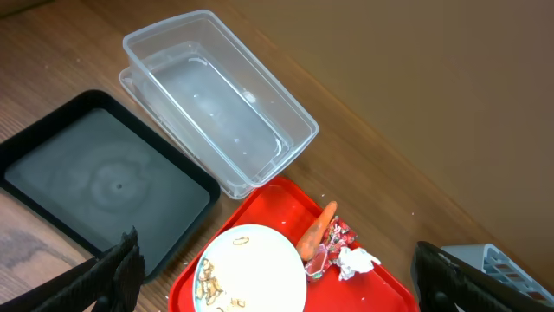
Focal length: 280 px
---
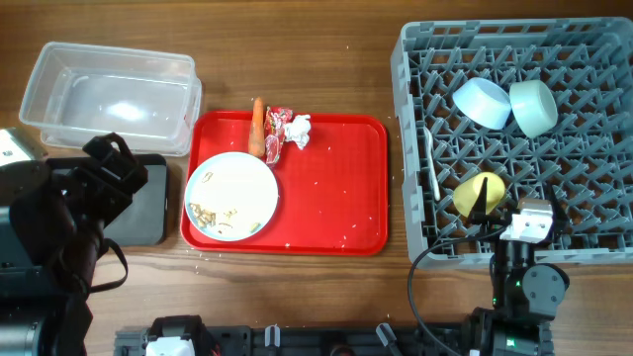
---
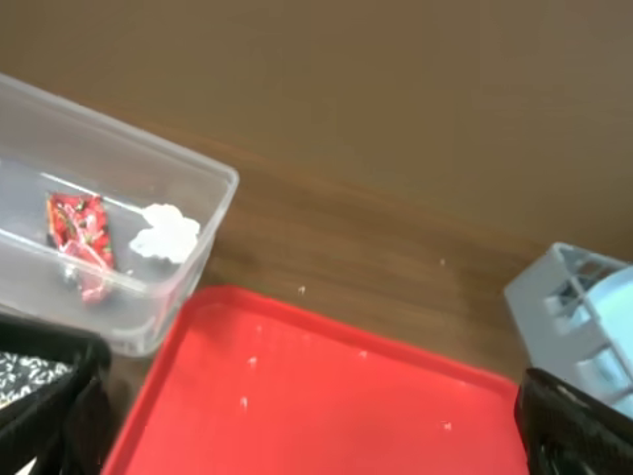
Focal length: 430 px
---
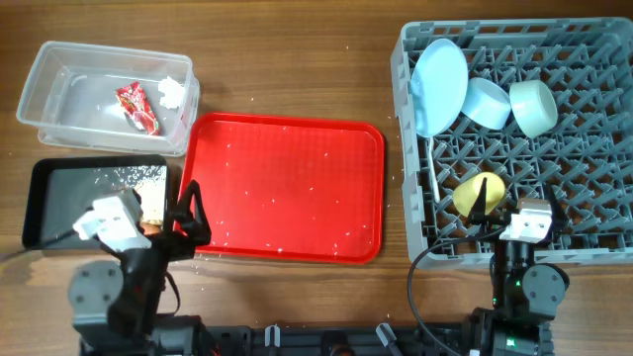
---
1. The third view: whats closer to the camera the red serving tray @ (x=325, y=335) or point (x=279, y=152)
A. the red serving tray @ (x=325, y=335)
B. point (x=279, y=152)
A
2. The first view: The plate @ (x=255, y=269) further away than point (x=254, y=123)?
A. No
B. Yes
A
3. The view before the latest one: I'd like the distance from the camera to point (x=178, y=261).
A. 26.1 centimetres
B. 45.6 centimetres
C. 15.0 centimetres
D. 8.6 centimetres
B
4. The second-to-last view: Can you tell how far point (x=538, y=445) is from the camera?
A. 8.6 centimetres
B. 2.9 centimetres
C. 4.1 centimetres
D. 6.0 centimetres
A
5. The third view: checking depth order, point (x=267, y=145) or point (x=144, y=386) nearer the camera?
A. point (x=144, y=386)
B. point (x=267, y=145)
A
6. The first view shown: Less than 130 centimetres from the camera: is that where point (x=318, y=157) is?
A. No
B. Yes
B
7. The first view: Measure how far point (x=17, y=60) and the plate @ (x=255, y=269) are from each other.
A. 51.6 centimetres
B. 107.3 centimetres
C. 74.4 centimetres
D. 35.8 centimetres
A
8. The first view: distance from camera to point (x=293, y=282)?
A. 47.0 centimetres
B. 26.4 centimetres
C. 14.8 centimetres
A
